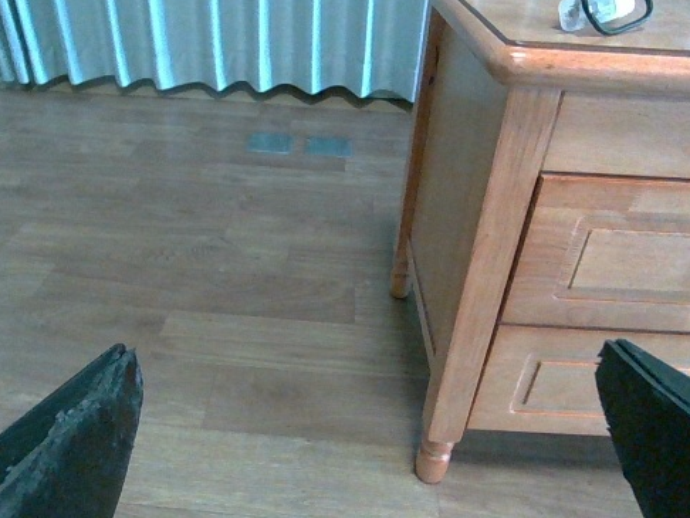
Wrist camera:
Which way should you move, and how far in each direction, so you point directly at the charger at (604, 2), in m? Right 0.194 meters and up 0.024 meters.
how far in front of the tool tip is the charger at (604, 2), along the approach
In m, please. 0.344 meters.
